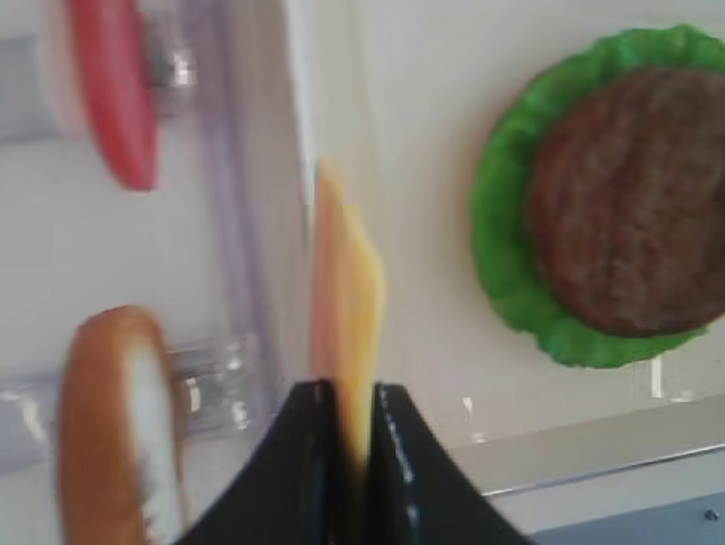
Say the depth of the tomato slice seen at (109, 50). Tell me briefly. Answer: I'd estimate 17.0 cm.
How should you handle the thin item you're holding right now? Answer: Keep a light, steady pinch on it so it doesn't bend, tear or slip out.
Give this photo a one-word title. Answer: Burger
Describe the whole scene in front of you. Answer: My dark gripper is pinching a thin yellow-orange piece in the middle of a blurry view. To the right, a round brown patty sits on a frilly green lettuce-like piece on a pale surface. To the left are a red slice-like item and a brown item with a white face, with clear plastic-looking parts nearby.
